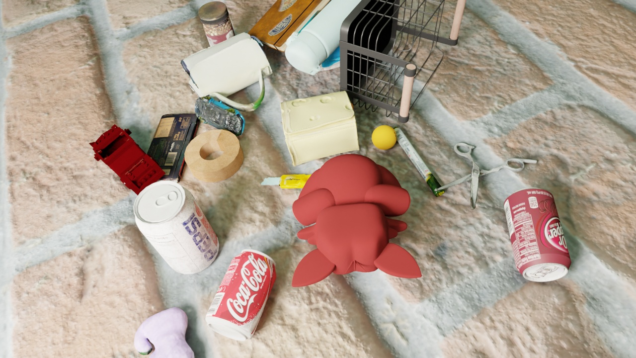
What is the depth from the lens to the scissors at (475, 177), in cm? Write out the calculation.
Edge pixels: (455, 144), (535, 164)
Real span across the line of sight: about 12.4 cm
Span in the image = sqrt((535 - 455)^2 + (164 - 144)^2) = 82 px
Focal length: about 460 px
Distance from the camera = focal length * real span / span in the image = 460 * 12.4 / 82 = 69.6 cm
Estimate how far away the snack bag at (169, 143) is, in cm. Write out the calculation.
Edge pixels: (185, 113), (163, 179)
Real span across the line of sight: about 12.1 cm
Span in the image = sqrt((185 - 163)^2 + (179 - 113)^2) = 70 px
Distance from the camera = focal length * real span / span in the image = 460 * 12.1 / 70 = 79.5 cm
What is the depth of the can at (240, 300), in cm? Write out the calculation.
Edge pixels: (260, 251), (225, 336)
Real span across the line of sight: about 11.9 cm
Span in the image = sqrt((260 - 225)^2 + (336 - 251)^2) = 92 px
Distance from the camera = focal length * real span / span in the image = 460 * 11.9 / 92 = 59.5 cm
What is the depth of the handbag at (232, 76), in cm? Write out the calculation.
Edge pixels: (192, 89), (266, 57)
Real span across the line of sight: about 15.1 cm
Span in the image = sqrt((266 - 192)^2 + (89 - 57)^2) = 81 px
Distance from the camera = focal length * real span / span in the image = 460 * 15.1 / 81 = 85.8 cm
